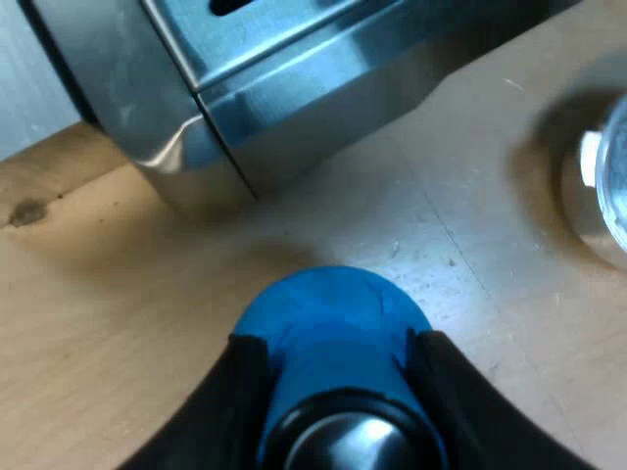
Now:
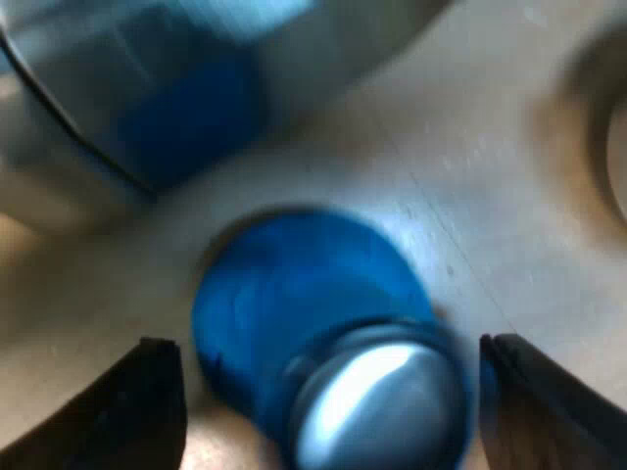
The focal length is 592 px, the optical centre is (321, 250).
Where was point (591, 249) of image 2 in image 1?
[554, 250]
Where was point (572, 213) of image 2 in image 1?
[540, 225]
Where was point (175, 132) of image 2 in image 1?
[277, 156]
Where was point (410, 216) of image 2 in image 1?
[423, 222]
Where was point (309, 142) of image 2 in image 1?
[354, 169]
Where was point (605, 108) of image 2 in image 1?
[565, 151]
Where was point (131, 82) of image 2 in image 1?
[259, 127]
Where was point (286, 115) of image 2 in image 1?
[340, 149]
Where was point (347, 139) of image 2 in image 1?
[380, 168]
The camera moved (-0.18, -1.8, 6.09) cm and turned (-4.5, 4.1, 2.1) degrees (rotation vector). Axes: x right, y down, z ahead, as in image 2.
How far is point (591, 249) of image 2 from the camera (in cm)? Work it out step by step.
Same point in image 1: (554, 250)
Lens distortion: small
With the camera's turn undone = (554, 250) rotated by (4.5, -4.1, -2.1) degrees = (506, 196)
Disparity in x = 506 - 591 = -85 px
Pixels from centre = 506 - 321 = 185 px
Depth = (focal length · move right - pixels from centre · move ahead) / disparity = (592 · (-0.18) - 185 · 6.09) / (-85) = (-106.56 - 1126.65) / (-85) = -1233.21 / (-85) = 14.5 cm
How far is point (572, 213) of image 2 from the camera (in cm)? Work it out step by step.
Same point in image 1: (540, 225)
Lens distortion: small
With the camera's turn undone = (540, 225) rotated by (4.5, -4.1, -2.1) degrees = (492, 172)
Disparity in x = 492 - 572 = -80 px
Pixels from centre = 492 - 321 = 171 px
Depth = (focal length · move right - pixels from centre · move ahead) / disparity = (592 · (-0.18) - 171 · 6.09) / (-80) = (-106.56 - 1041.39) / (-80) = -1147.95 / (-80) = 14.3 cm
